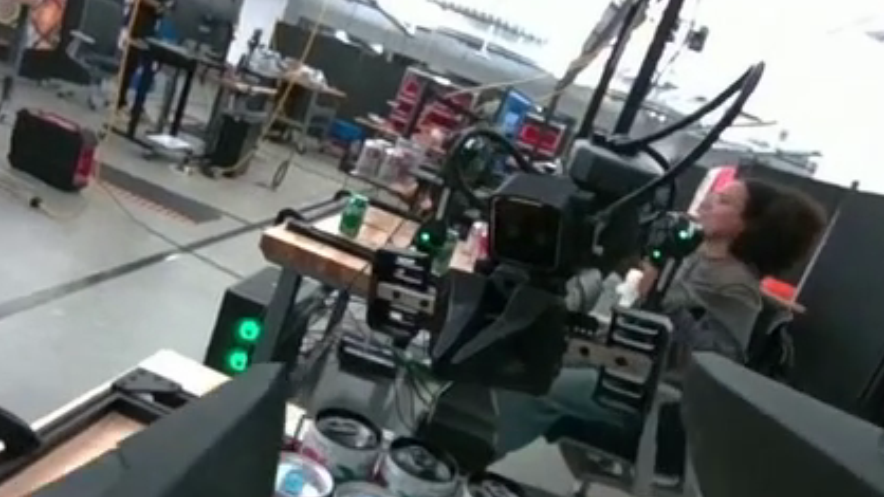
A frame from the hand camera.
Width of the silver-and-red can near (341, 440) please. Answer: ~2.2 inches
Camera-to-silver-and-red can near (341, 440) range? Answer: ~19.5 inches
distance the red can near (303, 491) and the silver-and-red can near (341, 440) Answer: ~2.1 inches
